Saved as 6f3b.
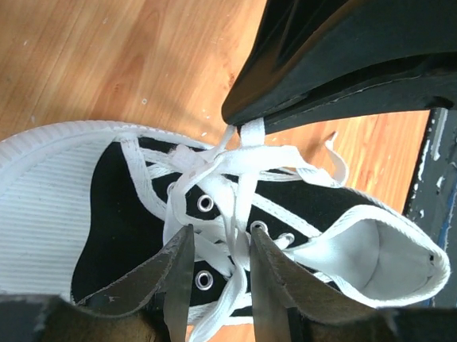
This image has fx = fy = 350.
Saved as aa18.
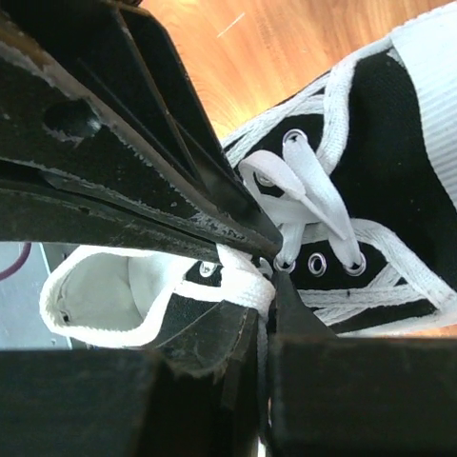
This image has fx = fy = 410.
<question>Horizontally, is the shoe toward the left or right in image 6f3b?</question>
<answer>left</answer>
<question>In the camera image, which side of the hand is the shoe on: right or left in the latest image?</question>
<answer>right</answer>
